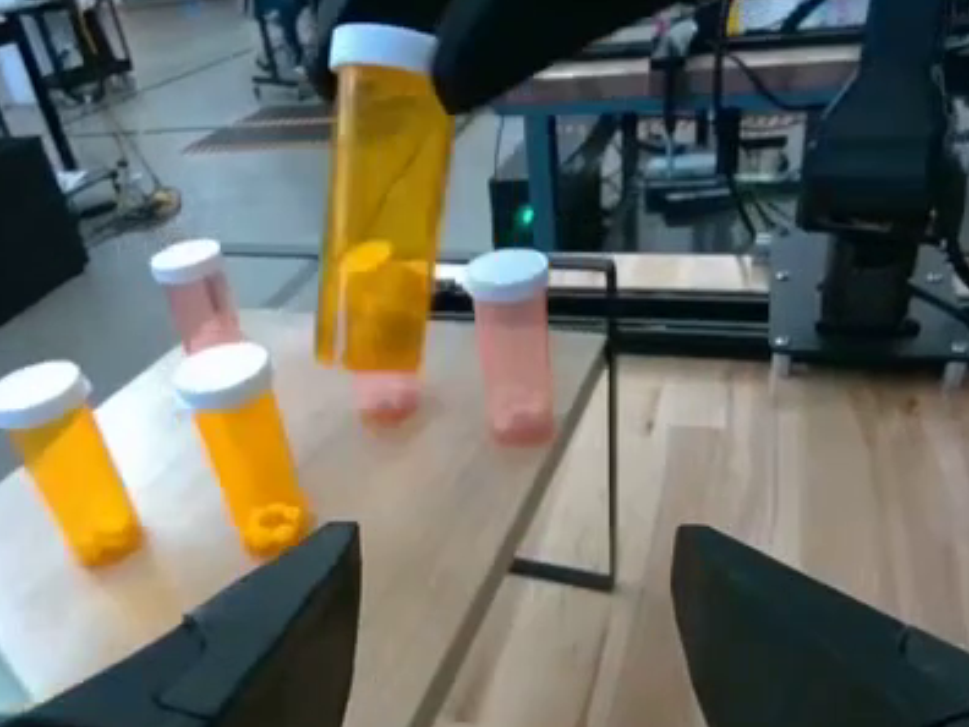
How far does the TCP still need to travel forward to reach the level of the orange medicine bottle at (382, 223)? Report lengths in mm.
About 65 mm
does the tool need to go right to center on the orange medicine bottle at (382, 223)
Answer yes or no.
No
